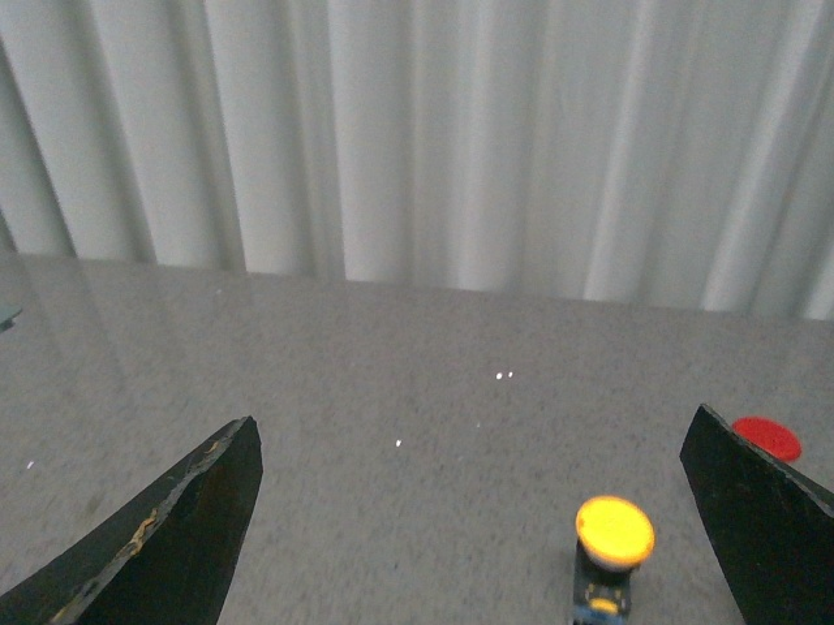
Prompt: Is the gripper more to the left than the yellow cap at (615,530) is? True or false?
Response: true

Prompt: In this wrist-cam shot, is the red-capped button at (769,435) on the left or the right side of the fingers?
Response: right

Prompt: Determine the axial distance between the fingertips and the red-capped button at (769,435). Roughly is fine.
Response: 6 inches

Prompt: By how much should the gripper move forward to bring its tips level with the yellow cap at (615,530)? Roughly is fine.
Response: 4 inches

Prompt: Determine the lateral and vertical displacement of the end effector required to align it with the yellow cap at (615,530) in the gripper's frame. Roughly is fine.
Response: right: 4 inches, down: 6 inches

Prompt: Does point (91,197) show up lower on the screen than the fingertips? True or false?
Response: false

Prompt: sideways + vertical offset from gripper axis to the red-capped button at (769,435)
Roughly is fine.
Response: right: 8 inches, down: 6 inches

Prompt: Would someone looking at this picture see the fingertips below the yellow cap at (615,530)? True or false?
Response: false

